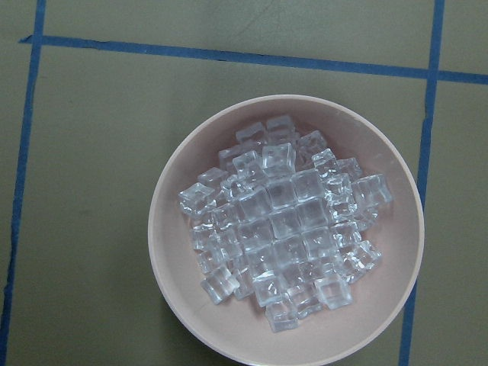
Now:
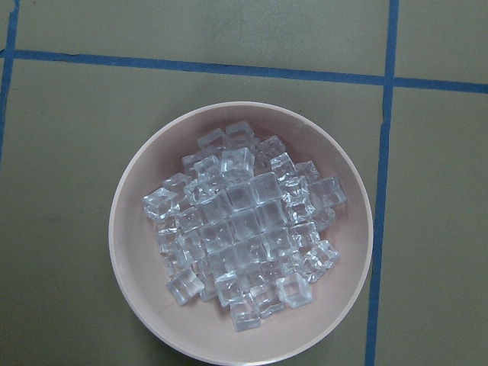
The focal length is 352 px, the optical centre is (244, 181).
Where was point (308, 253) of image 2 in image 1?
[348, 253]
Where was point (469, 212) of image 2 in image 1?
out of view
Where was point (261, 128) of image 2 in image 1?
[303, 122]
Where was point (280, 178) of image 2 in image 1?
[322, 175]
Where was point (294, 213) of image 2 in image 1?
[335, 212]
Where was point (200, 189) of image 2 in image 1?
[239, 185]
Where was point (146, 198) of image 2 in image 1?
[182, 193]
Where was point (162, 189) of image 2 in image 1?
[198, 184]
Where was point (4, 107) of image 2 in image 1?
[31, 96]
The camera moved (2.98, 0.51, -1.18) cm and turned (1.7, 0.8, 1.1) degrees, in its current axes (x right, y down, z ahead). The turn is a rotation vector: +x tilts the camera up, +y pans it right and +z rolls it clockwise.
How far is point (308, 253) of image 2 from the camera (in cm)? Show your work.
Match in image 1: (348, 253)
Lens distortion: small
With the camera's turn undone = (348, 253) rotated by (-1.7, -0.8, -1.1) degrees = (345, 262)
Shift in x = 345 - 308 = 37 px
Pixels from centre = 345 - 244 = 101 px
Depth = (focal length · move right - pixels from centre · move ahead) / shift = (352 · 2.98 - 101 · (-1.18)) / 37 = (1048.96 - (-119.18)) / 37 = 1168.14 / 37 = 31.6 cm
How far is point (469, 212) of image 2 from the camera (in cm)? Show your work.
Match in image 1: out of view, so can't triangulate
Estimated depth ≈ 36.3 cm
